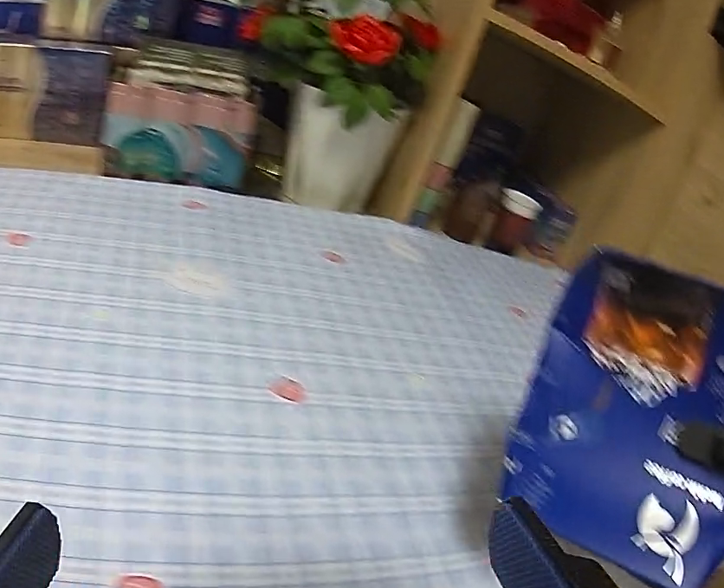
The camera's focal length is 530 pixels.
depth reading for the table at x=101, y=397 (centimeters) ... 33.3
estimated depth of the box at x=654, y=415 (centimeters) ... 23.6
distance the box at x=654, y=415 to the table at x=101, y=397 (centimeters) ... 34.4
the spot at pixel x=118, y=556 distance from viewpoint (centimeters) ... 24.4
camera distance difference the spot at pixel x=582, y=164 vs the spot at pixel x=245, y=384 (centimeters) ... 59.9
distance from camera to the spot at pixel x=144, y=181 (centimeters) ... 64.1
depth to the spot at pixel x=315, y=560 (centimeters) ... 29.3
